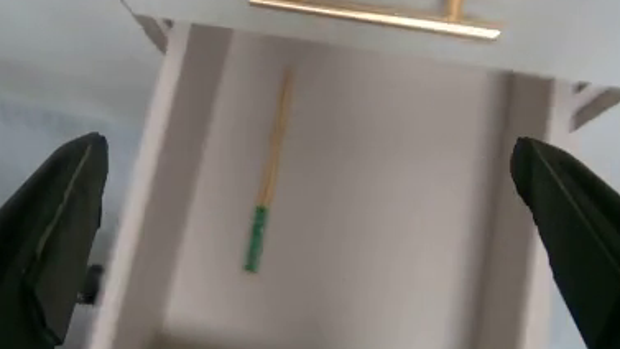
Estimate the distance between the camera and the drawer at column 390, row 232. About 593 mm.
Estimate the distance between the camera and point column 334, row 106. About 601 mm.
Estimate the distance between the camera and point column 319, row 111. About 604 mm.
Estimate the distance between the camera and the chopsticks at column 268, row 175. About 597 mm.
